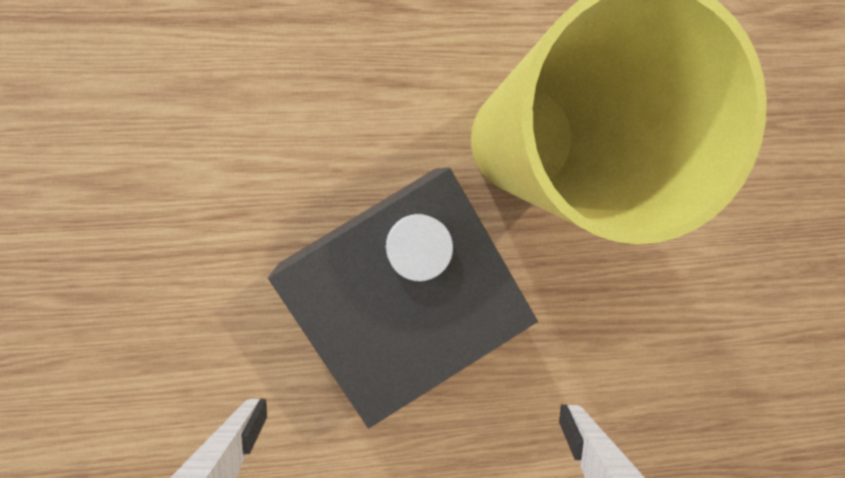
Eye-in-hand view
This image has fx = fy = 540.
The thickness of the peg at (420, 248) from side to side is 0.027 m.
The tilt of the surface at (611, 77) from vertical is 6°.
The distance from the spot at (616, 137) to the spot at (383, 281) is 0.117 m.
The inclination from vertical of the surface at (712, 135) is 6°.
